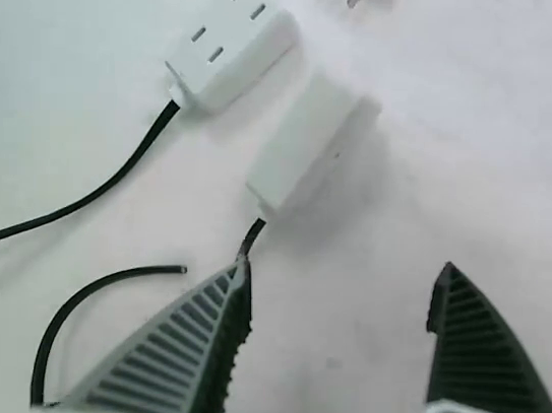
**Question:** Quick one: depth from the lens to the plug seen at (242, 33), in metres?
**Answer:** The camera is 0.162 metres from the plug seen at (242, 33).

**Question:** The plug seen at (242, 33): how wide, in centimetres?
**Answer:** Something like 3.1 centimetres.

